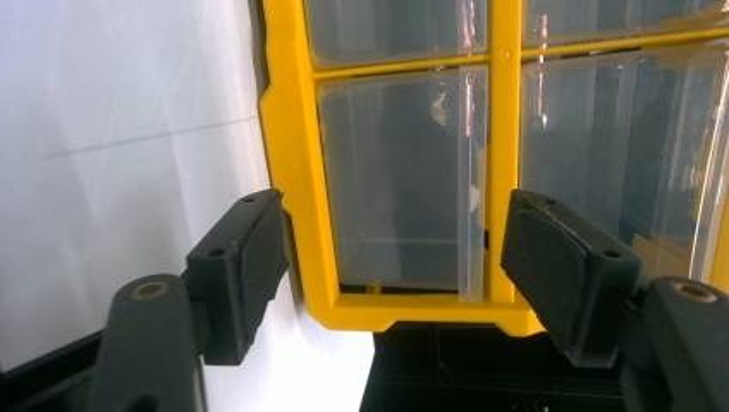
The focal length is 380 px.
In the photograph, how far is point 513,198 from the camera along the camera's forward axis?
98 millimetres

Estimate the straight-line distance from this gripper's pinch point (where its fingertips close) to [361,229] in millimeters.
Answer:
91

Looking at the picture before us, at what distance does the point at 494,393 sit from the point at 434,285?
44.11 inches

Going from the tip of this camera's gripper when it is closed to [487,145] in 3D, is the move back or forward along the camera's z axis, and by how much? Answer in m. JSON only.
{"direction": "forward", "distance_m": 0.058}

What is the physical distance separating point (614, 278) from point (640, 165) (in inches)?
4.92

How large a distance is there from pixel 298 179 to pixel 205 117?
5.6cm

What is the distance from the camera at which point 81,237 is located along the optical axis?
0.092 meters

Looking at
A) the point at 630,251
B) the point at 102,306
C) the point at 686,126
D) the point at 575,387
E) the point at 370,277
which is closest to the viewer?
the point at 630,251

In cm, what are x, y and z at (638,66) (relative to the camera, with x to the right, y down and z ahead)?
(11.5, -5.8, 15.5)

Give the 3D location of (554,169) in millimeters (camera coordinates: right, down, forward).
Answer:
(89, -17, 173)

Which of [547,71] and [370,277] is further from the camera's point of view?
[370,277]

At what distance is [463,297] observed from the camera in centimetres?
19.0

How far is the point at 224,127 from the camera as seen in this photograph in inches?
6.03

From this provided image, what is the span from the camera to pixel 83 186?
0.304ft

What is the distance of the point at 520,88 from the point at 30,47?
0.532ft

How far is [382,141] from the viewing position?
185 millimetres

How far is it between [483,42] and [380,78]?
0.155 feet

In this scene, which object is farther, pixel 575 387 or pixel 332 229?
pixel 575 387

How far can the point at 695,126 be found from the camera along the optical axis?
6.06 inches

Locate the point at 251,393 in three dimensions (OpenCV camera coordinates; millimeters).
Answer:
(-51, 86, 170)

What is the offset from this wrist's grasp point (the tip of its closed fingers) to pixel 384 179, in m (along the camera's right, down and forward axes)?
(0.002, -0.020, 0.079)

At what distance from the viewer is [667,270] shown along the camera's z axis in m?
0.172

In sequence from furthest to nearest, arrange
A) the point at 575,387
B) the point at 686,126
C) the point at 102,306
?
the point at 575,387 > the point at 686,126 > the point at 102,306

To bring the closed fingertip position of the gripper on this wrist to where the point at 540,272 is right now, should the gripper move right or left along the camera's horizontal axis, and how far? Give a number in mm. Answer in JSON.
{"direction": "right", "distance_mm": 32}

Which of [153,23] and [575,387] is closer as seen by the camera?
[153,23]

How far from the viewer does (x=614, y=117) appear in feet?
0.530

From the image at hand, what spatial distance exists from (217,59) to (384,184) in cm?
9.4
